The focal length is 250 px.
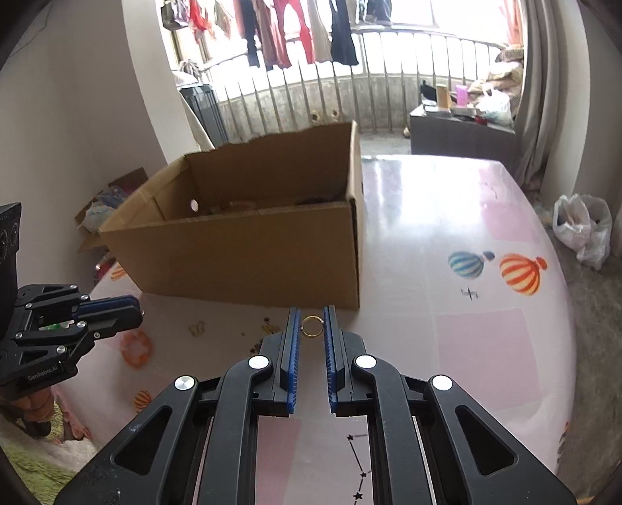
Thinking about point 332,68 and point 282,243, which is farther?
point 332,68

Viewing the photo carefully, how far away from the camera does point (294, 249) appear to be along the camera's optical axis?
16.7 centimetres

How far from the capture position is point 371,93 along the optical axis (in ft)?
5.750

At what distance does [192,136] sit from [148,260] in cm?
121.2

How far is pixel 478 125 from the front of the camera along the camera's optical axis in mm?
809

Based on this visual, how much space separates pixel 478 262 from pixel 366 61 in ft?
6.922

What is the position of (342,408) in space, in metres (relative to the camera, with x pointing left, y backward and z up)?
(-0.010, -0.064, -0.048)

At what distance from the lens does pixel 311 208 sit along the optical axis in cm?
14.1

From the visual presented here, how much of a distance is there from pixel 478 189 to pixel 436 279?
0.220 metres

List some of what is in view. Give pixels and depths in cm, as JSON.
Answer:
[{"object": "pink table cover", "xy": [487, 333], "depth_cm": 16.0}, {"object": "cardboard box", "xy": [245, 256], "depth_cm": 18.1}]

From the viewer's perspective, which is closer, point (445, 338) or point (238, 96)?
point (445, 338)

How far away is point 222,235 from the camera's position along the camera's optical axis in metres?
0.167

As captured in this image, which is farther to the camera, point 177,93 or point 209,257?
point 177,93

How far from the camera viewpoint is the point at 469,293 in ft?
0.634

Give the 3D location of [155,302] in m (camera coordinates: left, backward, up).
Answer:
(0.197, -0.261, -0.063)

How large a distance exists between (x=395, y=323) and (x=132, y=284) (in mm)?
360

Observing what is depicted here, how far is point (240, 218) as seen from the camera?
0.153 m

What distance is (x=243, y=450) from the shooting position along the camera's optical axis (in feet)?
0.137
